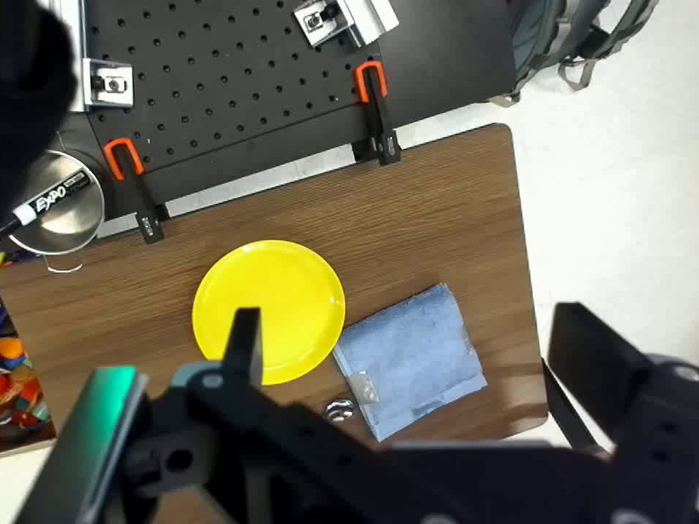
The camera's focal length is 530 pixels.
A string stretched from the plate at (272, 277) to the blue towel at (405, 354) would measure 20.7 cm.
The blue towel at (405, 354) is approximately 17.0 cm in width.
